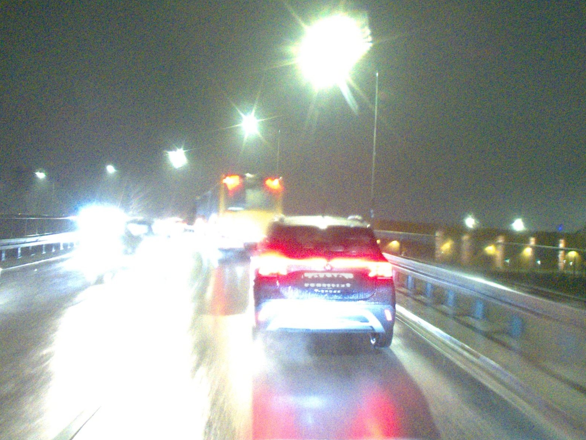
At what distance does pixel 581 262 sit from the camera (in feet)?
36.8

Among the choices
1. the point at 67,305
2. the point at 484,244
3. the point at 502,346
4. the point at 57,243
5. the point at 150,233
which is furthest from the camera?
the point at 57,243

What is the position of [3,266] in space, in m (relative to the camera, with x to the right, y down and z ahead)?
(-4.89, 0.75, 10.33)

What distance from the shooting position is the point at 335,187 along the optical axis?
6.30 meters

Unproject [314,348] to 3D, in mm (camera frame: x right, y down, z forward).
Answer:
(223, 1268, 6255)

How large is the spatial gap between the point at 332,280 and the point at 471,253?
1136 centimetres

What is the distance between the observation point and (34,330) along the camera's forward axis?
805cm

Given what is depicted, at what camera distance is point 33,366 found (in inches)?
241

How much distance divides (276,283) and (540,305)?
2964mm

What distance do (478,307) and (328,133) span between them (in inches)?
164

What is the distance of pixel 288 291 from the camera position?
6.25 m

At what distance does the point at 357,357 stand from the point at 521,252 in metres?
8.61

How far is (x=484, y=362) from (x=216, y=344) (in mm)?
3080

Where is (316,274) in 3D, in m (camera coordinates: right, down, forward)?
(0.25, 0.55, 6.31)

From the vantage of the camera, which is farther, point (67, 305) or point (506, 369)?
point (67, 305)

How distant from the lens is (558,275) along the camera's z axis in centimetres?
1210

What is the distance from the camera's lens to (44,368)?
6.12 meters

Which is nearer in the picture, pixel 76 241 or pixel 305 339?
pixel 305 339

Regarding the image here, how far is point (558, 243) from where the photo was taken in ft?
40.0

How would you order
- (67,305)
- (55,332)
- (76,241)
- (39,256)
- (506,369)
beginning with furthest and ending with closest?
1. (76,241)
2. (39,256)
3. (67,305)
4. (55,332)
5. (506,369)

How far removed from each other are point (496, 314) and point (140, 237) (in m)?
9.20

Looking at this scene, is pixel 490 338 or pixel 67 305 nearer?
pixel 490 338

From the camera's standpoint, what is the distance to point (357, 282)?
6.32 metres
